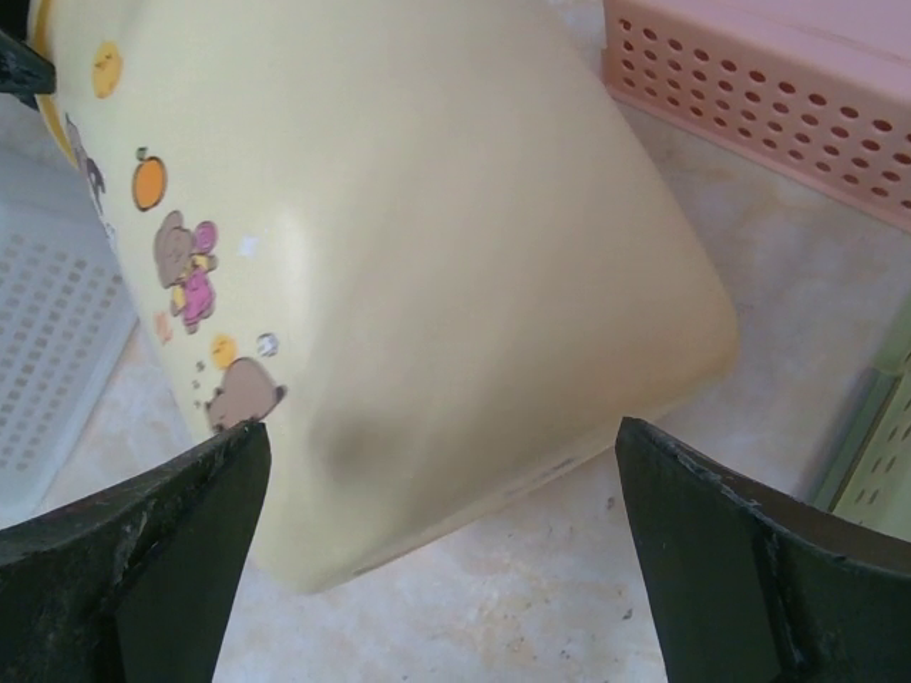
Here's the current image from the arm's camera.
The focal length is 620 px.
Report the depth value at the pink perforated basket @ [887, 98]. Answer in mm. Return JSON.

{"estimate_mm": 253}

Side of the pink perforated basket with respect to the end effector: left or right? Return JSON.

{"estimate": "right"}

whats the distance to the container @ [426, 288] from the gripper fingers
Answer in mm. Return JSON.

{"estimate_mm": 43}

